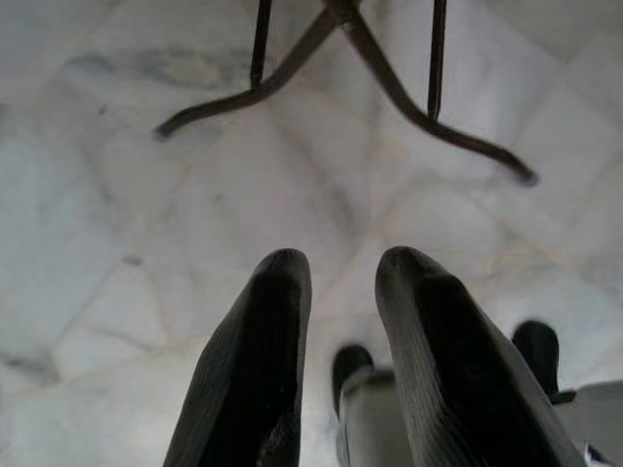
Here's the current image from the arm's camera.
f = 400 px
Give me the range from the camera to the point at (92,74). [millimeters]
840 mm
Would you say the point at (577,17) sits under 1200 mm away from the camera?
yes
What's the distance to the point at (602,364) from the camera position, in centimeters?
63.3 cm
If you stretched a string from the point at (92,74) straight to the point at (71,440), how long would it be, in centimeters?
70.1 cm
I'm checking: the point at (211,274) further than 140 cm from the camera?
no
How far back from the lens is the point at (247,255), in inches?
26.7 in
